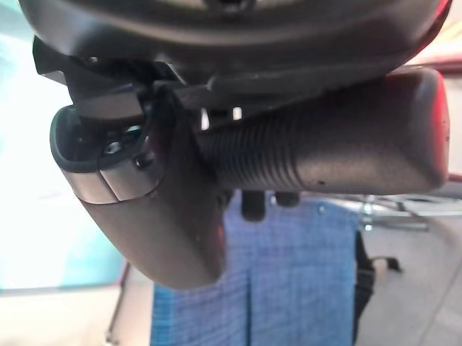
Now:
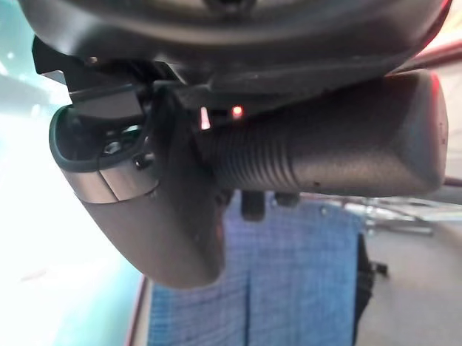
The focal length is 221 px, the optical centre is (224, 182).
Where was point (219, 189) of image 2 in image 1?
on the gripper
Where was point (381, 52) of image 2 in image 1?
on the gripper
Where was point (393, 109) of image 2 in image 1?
on the gripper
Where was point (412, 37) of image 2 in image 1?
on the gripper
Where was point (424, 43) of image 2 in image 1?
on the gripper
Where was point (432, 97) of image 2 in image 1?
on the gripper
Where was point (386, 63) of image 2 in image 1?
on the gripper
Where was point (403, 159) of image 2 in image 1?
on the gripper
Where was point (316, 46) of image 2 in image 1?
on the gripper
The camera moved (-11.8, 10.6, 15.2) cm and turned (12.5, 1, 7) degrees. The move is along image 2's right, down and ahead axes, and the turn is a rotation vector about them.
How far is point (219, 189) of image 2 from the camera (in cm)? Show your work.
Match in image 1: it moves with the camera, so can't triangulate
Estimated depth ≈ 7.4 cm
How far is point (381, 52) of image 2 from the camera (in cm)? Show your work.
Match in image 1: it moves with the camera, so can't triangulate
Estimated depth ≈ 4.2 cm
